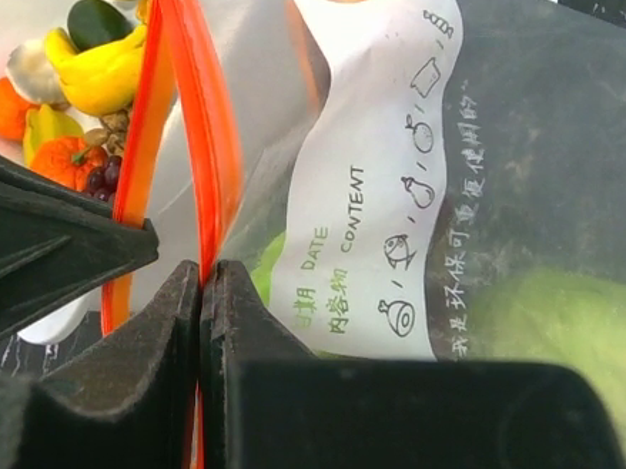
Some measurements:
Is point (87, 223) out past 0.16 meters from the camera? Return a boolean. True
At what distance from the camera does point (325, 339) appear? Approximately 0.160 meters
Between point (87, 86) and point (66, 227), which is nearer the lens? Point (66, 227)
